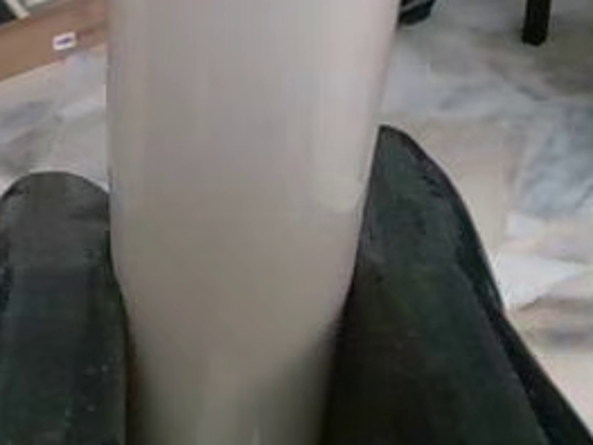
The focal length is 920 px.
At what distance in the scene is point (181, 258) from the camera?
0.069m

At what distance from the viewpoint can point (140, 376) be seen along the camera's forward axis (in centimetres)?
7.8

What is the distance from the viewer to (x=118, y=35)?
63mm

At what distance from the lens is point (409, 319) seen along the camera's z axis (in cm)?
7.5

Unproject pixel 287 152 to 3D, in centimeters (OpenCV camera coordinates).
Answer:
(-0.1, -0.5, 6.5)

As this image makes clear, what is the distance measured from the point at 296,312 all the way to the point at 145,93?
0.021 metres

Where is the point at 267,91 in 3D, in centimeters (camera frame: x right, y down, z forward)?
(-0.2, -0.9, 6.2)

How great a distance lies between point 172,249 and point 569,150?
1.456 meters

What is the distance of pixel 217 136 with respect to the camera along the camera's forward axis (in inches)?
2.49

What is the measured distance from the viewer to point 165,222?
2.66 inches

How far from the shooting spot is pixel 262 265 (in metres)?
0.069

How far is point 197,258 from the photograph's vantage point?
0.068 m

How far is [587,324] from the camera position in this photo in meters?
1.167

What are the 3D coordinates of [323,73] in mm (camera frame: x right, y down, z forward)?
(2, -10, 63)
